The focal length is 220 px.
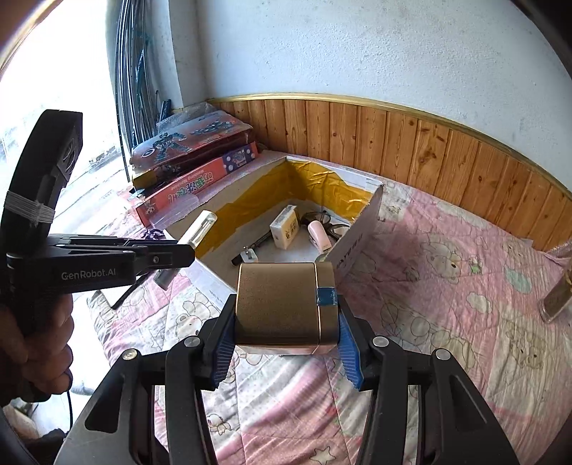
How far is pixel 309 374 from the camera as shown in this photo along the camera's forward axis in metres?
0.247

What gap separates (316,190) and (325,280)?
1.229ft

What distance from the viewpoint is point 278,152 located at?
0.791m

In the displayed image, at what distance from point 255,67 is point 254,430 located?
3.217 ft

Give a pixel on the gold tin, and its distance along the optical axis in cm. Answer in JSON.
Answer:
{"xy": [282, 307], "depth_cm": 10.5}

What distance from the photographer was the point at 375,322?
0.292m

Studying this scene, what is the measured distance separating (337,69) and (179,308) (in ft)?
2.360

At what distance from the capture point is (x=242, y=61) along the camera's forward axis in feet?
2.059

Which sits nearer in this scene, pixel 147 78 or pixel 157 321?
pixel 157 321

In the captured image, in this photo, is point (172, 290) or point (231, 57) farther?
point (231, 57)

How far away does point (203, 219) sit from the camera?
19.1cm

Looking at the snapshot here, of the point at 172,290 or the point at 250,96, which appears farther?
the point at 250,96

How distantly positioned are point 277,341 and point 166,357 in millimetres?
52

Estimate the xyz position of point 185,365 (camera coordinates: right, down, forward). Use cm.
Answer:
(-3.5, 4.3, 6.3)

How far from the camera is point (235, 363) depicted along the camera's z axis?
10.40 inches

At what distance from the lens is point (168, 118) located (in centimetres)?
77.0

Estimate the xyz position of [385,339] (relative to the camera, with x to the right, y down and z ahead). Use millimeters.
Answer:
(41, 39, 76)

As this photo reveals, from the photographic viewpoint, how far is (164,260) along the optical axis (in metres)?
0.144
